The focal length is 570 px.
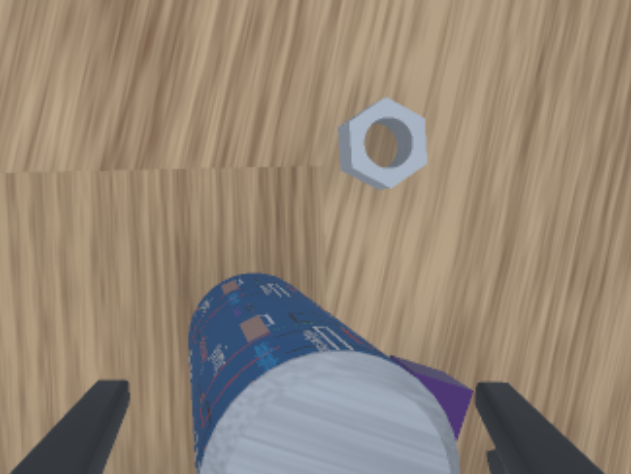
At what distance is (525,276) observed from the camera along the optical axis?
269 mm

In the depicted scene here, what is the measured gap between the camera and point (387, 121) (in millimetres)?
241

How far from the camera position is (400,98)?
25.0 centimetres

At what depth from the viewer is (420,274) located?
0.843 feet

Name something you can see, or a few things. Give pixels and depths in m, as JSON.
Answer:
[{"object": "can", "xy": [311, 453], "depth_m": 0.107}, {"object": "nut", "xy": [404, 140], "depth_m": 0.242}]
